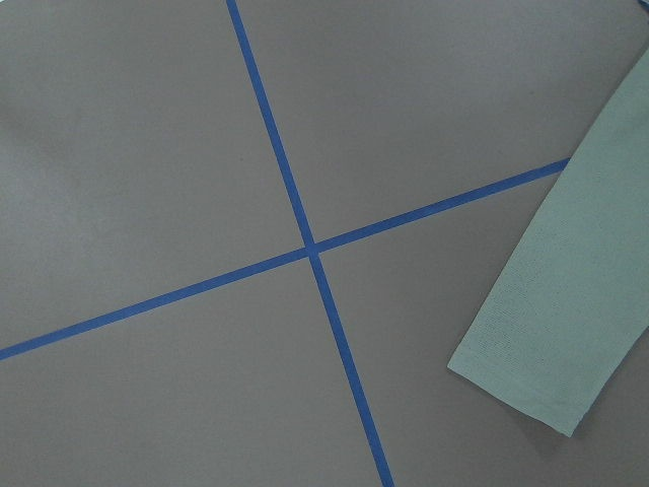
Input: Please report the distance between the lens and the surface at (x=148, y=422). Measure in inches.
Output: 17.5in.
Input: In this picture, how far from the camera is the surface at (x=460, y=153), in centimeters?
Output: 46.8cm.
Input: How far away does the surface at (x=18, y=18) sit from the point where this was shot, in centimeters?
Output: 54.1cm.
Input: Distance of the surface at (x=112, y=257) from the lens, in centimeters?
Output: 47.8cm.
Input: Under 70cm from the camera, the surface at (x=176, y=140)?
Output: Yes.
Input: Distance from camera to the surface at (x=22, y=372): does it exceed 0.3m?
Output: Yes.
